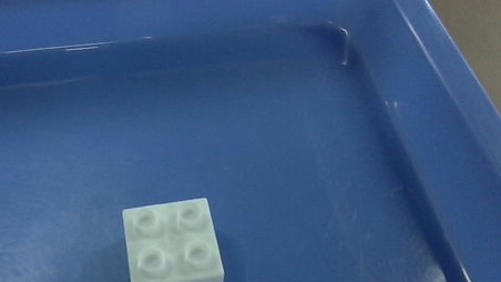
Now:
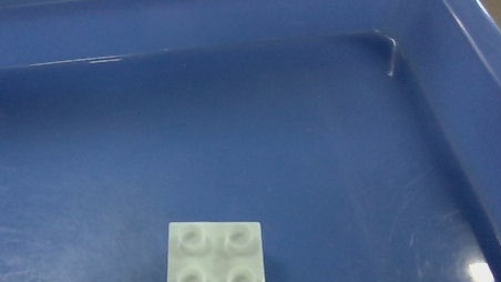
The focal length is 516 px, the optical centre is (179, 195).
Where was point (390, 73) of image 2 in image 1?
[344, 63]
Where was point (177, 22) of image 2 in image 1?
[143, 13]
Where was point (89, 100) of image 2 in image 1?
[57, 86]
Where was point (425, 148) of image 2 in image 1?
[372, 131]
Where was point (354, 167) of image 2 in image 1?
[306, 149]
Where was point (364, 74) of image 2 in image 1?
[318, 64]
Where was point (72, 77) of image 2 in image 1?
[42, 64]
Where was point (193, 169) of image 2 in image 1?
[155, 151]
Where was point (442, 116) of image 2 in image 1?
[389, 102]
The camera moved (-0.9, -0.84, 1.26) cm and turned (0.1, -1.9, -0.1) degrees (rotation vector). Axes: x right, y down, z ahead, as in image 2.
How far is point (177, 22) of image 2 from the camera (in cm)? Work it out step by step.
In image 1: (143, 13)
Lens distortion: small
Without the rotation = (143, 13) rotated by (-0.1, 1.9, 0.1) degrees = (160, 14)
Disparity in x = 160 - 177 = -17 px
Pixels from centre = 160 - 179 = -19 px
Depth = (focal length · move right - pixels from centre · move ahead) / disparity = (516 · (-0.9) - (-19) · 1.26) / (-17) = (-464.4 - (-23.94)) / (-17) = -440.46 / (-17) = 25.9 cm
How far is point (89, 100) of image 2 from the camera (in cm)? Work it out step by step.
In image 1: (57, 86)
Lens distortion: small
Without the rotation = (57, 86) rotated by (-0.1, 1.9, 0.1) degrees = (75, 88)
Disparity in x = 75 - 89 = -14 px
Pixels from centre = 75 - 179 = -104 px
Depth = (focal length · move right - pixels from centre · move ahead) / disparity = (516 · (-0.9) - (-104) · 1.26) / (-14) = (-464.4 - (-131.04)) / (-14) = -333.36 / (-14) = 23.8 cm
